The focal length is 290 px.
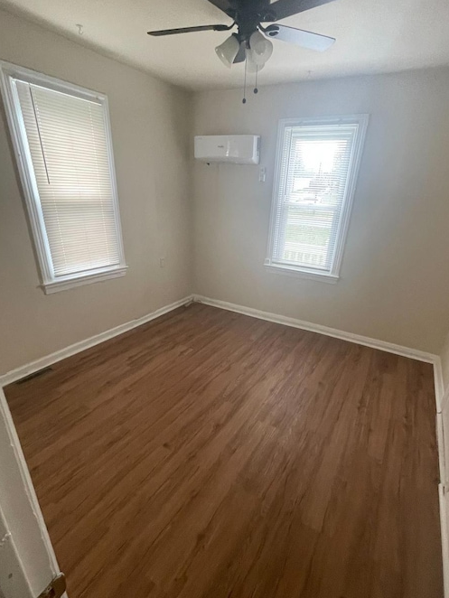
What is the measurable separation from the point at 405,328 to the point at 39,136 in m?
3.56

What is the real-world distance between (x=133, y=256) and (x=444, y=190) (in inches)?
118

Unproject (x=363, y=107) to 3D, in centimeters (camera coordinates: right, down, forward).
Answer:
(124, -166, 270)

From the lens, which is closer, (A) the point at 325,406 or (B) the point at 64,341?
(A) the point at 325,406

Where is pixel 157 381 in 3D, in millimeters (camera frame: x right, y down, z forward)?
(-553, 718, 2470)

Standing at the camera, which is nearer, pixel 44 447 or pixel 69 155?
pixel 44 447

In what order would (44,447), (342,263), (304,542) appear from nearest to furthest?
(304,542), (44,447), (342,263)

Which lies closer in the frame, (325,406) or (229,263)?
(325,406)

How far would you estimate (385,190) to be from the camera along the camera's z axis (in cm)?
273

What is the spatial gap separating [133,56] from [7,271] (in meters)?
2.00

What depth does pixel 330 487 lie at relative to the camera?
5.03 ft

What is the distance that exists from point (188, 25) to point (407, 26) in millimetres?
1351

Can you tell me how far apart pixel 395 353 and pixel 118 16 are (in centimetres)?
346

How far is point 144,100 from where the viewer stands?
10.1ft

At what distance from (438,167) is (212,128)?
90.9 inches

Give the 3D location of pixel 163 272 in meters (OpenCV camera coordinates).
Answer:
(-0.73, -0.29, 3.71)

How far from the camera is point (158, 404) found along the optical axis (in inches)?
86.4

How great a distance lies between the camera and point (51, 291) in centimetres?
262

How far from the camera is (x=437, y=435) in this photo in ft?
6.16

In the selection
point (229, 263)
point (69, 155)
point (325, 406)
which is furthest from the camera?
point (229, 263)

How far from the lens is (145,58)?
8.79 feet

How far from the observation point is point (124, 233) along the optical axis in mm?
3150

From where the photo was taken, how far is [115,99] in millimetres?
2836
